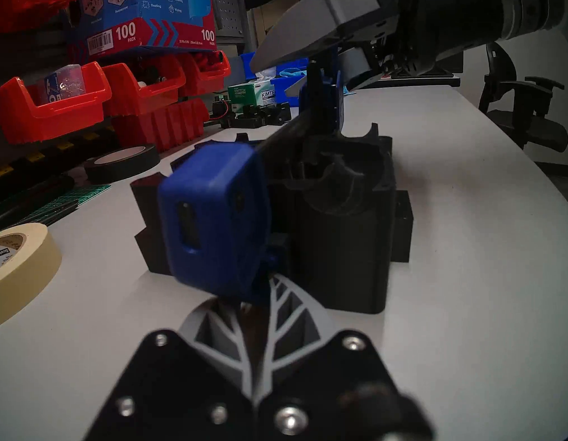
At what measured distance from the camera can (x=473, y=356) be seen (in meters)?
0.094

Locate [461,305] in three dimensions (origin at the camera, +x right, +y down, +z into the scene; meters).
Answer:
(0.077, 0.037, 0.115)

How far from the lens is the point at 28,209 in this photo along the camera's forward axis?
0.920ft

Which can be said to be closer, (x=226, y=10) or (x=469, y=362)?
(x=469, y=362)

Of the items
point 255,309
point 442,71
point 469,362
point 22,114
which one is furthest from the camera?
point 442,71

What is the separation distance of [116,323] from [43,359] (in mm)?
40

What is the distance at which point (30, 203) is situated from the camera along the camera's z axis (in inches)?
11.25

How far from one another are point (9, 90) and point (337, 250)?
35.5 centimetres

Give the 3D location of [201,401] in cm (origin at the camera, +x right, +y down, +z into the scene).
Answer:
(-1.8, 4.1, 5.7)

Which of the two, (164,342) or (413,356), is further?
(413,356)

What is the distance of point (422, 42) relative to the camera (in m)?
0.156

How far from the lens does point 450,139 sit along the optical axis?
318mm

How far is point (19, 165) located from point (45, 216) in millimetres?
263

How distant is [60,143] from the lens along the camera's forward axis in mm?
461

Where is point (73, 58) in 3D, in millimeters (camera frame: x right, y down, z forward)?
(-325, -253, 344)

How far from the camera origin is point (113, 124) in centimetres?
43.4

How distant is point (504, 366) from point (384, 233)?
66 mm

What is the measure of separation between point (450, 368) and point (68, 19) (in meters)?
0.567

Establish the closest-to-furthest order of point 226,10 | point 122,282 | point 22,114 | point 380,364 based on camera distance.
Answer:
point 380,364 < point 122,282 < point 22,114 < point 226,10

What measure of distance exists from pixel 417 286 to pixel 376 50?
0.182 meters

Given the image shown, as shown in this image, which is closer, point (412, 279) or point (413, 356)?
point (413, 356)

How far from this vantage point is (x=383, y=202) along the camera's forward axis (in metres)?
0.099

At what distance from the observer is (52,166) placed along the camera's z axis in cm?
43.8
